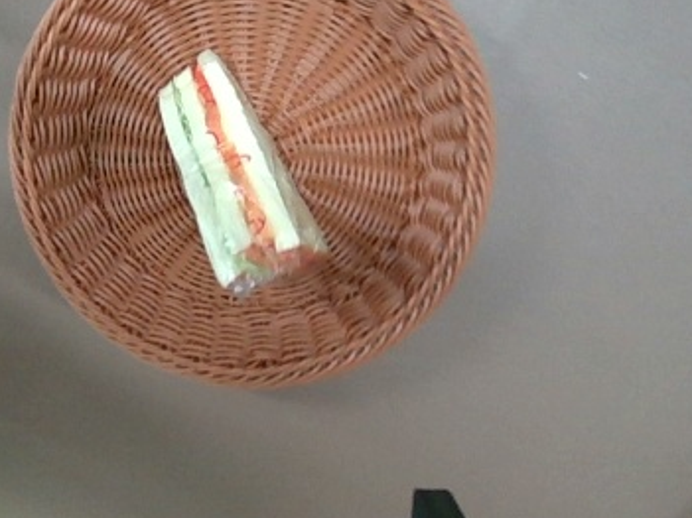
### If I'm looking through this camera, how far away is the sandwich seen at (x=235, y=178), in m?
It's roughly 0.418 metres from the lens.

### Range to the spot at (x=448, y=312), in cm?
It's 54.4 centimetres away.

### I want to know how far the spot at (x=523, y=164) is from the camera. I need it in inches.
20.3 inches from the camera.

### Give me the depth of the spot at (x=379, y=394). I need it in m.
The spot at (x=379, y=394) sits about 0.561 metres away.

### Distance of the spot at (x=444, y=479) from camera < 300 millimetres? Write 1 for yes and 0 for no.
0

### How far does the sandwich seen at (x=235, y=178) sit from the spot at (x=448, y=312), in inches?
7.8 inches or so.

